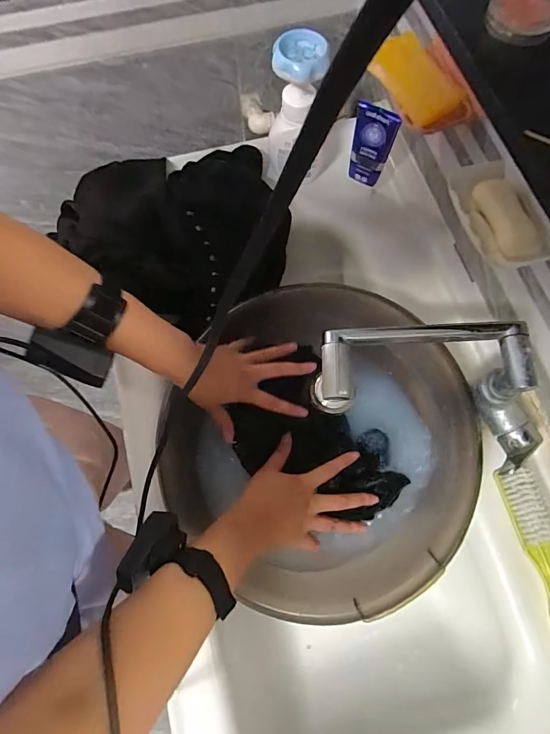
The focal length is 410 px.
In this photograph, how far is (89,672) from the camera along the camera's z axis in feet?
0.89

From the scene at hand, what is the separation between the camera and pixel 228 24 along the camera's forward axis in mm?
651

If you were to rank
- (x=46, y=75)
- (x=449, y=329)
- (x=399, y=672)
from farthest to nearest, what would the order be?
(x=46, y=75), (x=399, y=672), (x=449, y=329)

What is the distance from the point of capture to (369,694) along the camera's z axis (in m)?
0.49

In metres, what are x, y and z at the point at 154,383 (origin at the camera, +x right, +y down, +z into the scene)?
(-0.164, 0.023, 0.558)

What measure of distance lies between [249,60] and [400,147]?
1.073ft

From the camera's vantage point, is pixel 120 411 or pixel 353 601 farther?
pixel 120 411

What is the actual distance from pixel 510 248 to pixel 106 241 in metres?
0.49

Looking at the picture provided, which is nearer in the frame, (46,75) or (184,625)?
(184,625)

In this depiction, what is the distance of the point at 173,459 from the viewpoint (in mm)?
599

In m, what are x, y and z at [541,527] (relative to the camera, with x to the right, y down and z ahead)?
(0.301, 0.181, 0.453)

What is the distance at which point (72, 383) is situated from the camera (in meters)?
0.53

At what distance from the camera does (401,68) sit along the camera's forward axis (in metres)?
0.52

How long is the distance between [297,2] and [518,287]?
595 mm

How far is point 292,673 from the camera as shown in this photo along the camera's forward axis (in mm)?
526

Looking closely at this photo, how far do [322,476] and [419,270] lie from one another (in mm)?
329

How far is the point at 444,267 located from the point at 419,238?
2.41 inches

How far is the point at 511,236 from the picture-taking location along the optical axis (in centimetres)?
42.2

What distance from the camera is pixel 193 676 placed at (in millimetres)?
443

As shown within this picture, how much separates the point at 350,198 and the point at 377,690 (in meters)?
0.67

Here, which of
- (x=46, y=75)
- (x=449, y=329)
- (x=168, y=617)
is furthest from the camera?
(x=46, y=75)

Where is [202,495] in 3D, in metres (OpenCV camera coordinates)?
(-0.105, 0.188, 0.598)

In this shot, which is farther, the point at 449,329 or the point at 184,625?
the point at 449,329
